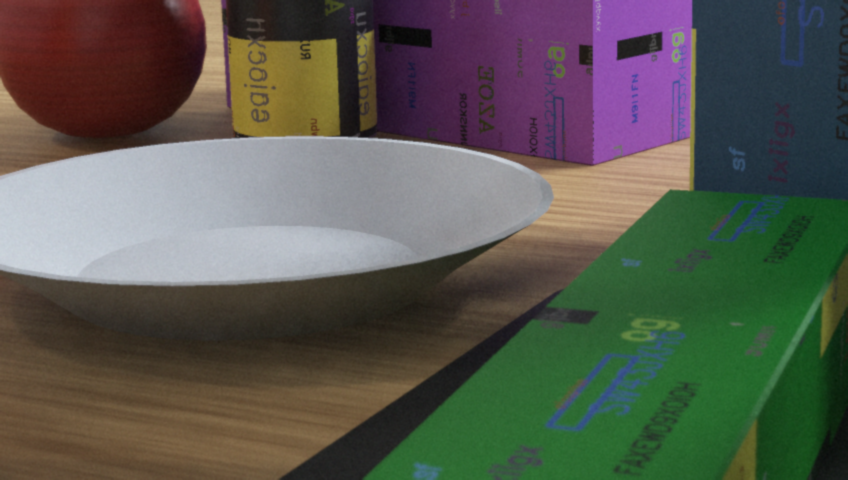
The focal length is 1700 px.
If I'm looking through this camera, how far away is the plate near (256,231)? Tell me briefly.
Roughly 494 millimetres from the viewpoint.

Depth of point (607,234) from the viewer? Tell me briefly.
Estimated at 496 millimetres.

What is the Euclidean distance between the plate near (256,231) and point (607,234)? Tell me briefly.
Looks like 102 millimetres.

Say the depth of point (817,345). Tell me briefly.
I'd estimate 306 millimetres.

